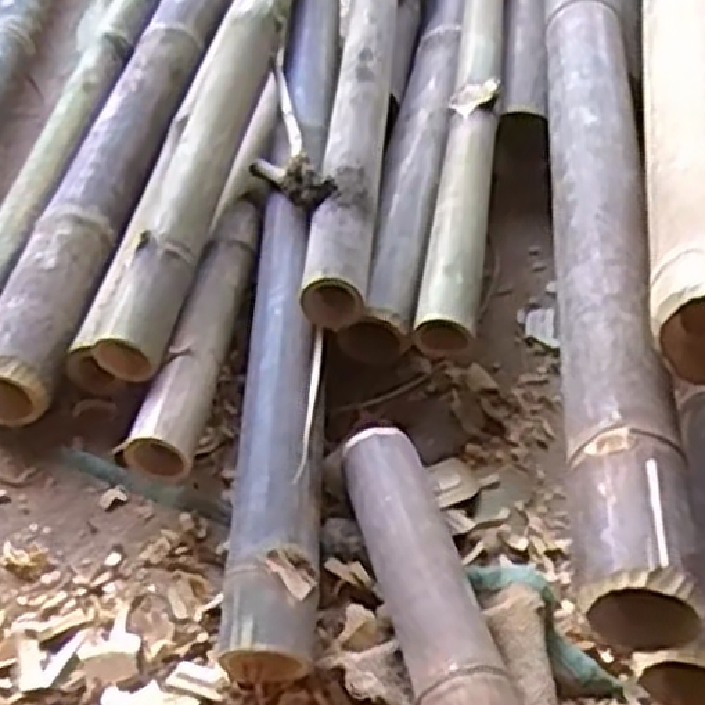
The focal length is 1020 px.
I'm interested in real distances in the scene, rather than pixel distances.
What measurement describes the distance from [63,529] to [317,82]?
478mm

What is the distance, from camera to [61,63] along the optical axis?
3.365ft

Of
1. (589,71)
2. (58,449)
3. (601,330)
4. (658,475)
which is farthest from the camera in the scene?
(589,71)

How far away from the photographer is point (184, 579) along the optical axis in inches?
25.91

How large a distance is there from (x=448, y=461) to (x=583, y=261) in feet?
0.551

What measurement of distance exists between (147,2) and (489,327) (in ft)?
1.688

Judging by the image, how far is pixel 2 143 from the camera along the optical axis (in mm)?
951

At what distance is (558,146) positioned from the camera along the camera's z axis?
77.8 cm

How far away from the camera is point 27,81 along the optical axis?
1.017 metres

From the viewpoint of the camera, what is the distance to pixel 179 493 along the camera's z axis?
702 millimetres

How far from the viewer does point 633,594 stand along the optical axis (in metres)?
0.491

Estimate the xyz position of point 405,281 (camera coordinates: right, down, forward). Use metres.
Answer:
(0.037, -0.051, 0.762)

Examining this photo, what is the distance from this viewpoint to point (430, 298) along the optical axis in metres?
0.732

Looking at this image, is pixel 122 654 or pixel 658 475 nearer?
pixel 658 475

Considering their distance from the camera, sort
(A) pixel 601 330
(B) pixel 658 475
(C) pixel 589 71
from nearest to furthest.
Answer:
(B) pixel 658 475, (A) pixel 601 330, (C) pixel 589 71

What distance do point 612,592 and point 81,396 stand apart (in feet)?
1.376

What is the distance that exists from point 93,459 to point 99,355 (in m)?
0.077

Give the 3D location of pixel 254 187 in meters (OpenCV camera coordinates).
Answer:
(-0.082, -0.135, 0.844)

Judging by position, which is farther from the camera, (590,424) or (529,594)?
(529,594)

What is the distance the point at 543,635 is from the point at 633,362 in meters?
0.166

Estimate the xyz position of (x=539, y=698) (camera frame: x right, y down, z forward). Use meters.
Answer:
(0.104, 0.195, 0.583)

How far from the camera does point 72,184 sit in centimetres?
84.2
